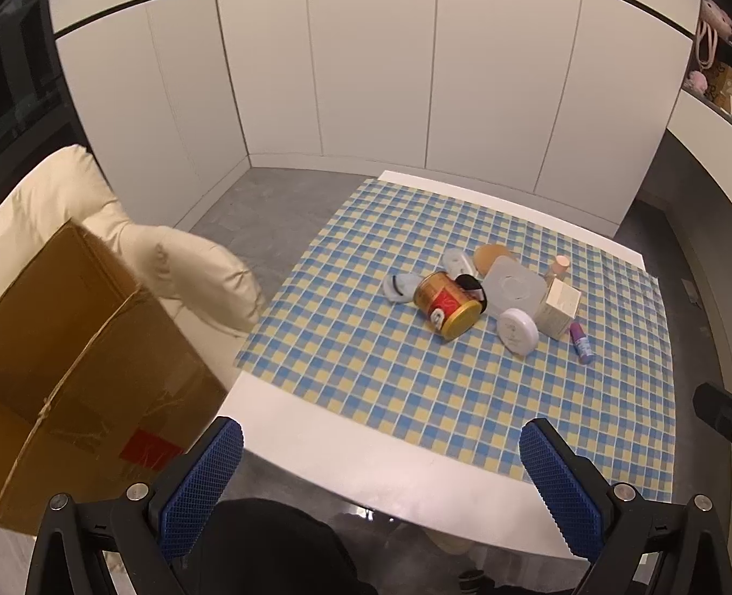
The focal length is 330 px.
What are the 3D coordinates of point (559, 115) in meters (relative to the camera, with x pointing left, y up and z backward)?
(-0.679, 0.677, -0.909)

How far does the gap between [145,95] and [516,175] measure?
1443mm

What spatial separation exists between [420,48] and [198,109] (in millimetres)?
898

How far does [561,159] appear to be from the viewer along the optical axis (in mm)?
1038

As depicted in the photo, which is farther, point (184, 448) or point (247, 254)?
point (247, 254)

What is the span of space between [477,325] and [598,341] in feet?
0.587

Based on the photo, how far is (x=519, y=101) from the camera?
0.939m

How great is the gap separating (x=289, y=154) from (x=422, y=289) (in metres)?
1.352

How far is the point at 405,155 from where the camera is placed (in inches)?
50.93

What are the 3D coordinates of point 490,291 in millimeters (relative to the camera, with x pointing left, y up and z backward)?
(-151, 9, -384)

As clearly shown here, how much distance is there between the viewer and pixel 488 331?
1.266ft

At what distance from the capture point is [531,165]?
43.87 inches

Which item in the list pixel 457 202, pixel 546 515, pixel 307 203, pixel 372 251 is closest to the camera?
pixel 546 515

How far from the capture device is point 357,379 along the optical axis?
0.354 meters

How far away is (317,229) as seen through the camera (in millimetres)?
1219

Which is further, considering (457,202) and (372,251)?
(457,202)

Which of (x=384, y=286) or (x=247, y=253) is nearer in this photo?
(x=384, y=286)

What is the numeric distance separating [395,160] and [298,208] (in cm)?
45.6

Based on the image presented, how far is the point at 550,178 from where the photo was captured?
1123 millimetres

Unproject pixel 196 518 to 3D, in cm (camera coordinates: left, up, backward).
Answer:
(4.6, -5.7, -6.5)

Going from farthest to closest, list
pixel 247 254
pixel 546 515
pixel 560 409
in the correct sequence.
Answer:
pixel 247 254
pixel 560 409
pixel 546 515

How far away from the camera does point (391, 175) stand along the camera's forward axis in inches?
23.94

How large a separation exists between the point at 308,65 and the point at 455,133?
0.648 metres
